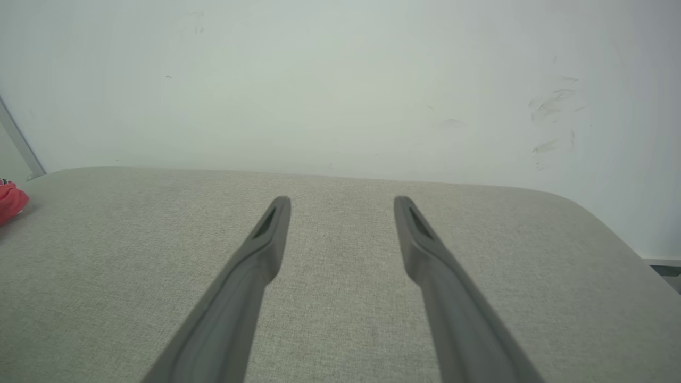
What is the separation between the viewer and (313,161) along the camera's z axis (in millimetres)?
652

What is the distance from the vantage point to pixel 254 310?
2.82 inches

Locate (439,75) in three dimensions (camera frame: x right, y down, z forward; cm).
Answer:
(20.2, -22.8, 52.0)

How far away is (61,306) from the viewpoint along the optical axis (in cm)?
24.4

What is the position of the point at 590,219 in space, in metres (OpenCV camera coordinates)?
(0.383, 0.049, 0.380)

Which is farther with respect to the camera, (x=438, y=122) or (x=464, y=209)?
(x=438, y=122)

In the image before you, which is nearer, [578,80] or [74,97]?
[578,80]

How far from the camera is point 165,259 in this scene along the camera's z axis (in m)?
0.296

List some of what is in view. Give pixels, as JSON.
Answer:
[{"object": "garment", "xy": [10, 201]}]

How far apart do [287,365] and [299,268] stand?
0.095m

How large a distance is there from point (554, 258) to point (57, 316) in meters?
0.538

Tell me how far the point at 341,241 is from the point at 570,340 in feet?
0.773

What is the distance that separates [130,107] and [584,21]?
1005 mm

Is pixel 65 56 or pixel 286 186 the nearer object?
pixel 286 186

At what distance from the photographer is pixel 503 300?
0.822 feet

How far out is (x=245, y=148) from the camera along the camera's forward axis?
659mm

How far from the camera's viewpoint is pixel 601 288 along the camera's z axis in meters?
0.265

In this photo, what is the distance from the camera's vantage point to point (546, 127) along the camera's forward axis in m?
0.537
